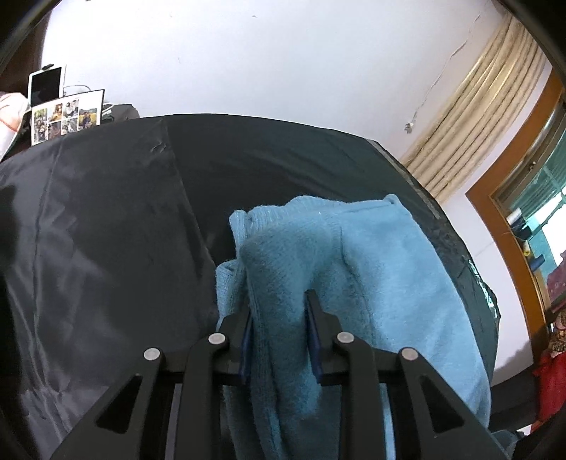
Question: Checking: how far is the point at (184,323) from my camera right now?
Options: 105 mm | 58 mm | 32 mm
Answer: 105 mm

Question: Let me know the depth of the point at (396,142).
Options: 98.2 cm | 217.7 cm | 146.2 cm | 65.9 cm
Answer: 98.2 cm

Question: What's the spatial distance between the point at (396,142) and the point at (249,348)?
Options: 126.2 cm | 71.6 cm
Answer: 126.2 cm

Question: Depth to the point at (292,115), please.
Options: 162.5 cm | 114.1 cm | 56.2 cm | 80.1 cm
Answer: 80.1 cm

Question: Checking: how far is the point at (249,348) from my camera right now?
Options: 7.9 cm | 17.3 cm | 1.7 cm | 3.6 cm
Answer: 7.9 cm

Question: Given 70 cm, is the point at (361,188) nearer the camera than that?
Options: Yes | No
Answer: Yes

